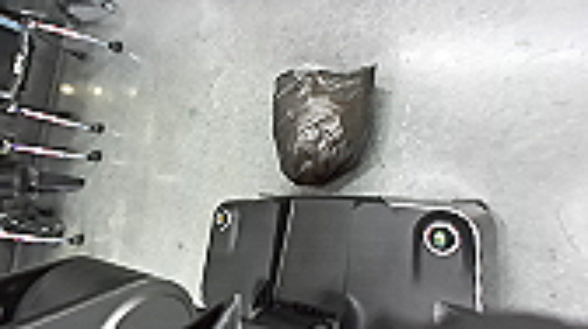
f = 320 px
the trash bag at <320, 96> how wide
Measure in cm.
roughly 26.1 centimeters
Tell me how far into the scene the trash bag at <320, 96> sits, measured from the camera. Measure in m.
0.833 meters.
